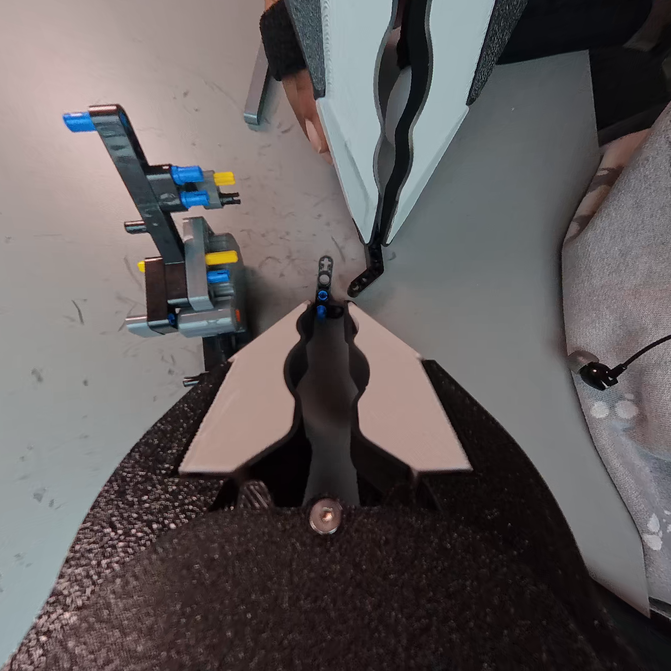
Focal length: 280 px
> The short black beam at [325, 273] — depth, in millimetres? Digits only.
157
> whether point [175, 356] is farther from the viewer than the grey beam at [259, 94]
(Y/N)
N.
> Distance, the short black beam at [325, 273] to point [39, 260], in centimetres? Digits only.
15.3
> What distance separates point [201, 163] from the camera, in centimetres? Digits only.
16.7
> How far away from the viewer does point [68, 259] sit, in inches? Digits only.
6.0
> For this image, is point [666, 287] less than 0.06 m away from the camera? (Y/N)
N.
